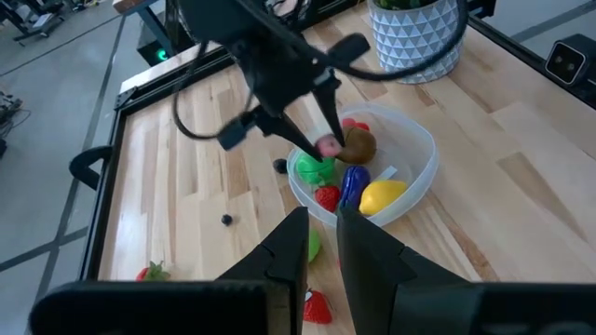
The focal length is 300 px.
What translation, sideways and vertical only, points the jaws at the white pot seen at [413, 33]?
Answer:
14 centimetres to the right and 9 centimetres up, then it's aligned.
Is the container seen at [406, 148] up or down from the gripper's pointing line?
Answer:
For pointing at the container seen at [406, 148], the required vertical shift in the gripper's frame is down.
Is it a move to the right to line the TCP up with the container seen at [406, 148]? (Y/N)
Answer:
Y
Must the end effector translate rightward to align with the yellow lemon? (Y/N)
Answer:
Y
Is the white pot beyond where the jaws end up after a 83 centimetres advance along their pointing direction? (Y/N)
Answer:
N
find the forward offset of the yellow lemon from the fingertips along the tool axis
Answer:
The yellow lemon is 21 centimetres ahead.
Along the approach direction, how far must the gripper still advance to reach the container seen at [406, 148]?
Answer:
Looks like 30 centimetres.
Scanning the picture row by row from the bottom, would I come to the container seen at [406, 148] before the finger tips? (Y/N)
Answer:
N.
